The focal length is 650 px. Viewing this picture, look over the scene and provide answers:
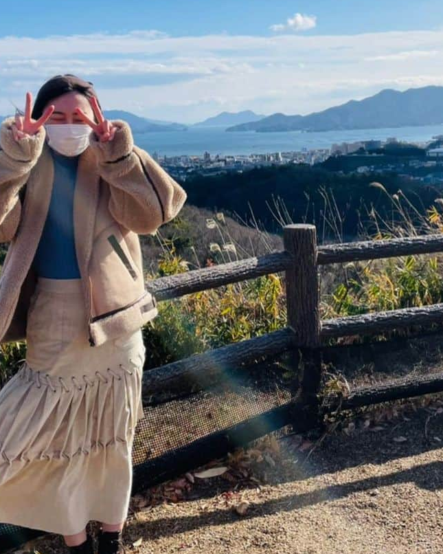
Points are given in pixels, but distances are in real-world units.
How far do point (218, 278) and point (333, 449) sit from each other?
113 centimetres

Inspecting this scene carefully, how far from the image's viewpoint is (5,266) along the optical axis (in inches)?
81.5

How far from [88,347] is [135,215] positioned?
45 cm

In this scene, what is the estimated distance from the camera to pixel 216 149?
2115 centimetres

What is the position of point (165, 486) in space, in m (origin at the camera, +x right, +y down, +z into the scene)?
(-0.27, 1.01, 3.25)

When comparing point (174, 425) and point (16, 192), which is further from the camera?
point (174, 425)

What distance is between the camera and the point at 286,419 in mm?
3572

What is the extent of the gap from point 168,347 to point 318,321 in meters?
1.16

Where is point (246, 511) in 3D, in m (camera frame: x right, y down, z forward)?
(0.11, 1.04, 3.02)

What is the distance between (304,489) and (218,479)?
1.41 feet

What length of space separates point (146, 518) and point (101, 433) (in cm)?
94

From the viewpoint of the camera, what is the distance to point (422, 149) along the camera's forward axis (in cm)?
1707

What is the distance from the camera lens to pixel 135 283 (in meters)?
2.23

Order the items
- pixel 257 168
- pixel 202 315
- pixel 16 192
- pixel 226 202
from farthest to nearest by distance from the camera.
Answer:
pixel 257 168 > pixel 226 202 > pixel 202 315 > pixel 16 192

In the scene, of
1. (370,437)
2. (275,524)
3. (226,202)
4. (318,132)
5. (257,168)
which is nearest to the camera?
(275,524)

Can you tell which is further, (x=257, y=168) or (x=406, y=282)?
(x=257, y=168)

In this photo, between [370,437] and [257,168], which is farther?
[257,168]

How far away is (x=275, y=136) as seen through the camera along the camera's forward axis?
39029 mm

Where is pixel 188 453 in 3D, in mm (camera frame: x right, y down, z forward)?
(-160, 861, 3283)

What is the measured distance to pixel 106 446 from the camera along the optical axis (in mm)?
2275

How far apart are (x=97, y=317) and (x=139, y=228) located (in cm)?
33

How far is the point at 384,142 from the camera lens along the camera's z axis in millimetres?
20870

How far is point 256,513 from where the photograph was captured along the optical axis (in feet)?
9.87
